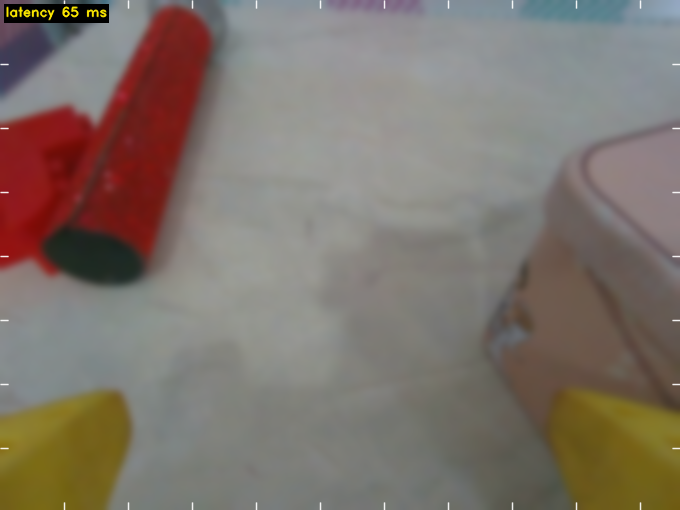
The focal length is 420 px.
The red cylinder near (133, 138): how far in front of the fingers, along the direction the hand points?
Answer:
12.3 cm.
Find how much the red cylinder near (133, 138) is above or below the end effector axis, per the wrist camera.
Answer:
3.8 cm up.
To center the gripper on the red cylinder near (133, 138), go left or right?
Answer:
Left.
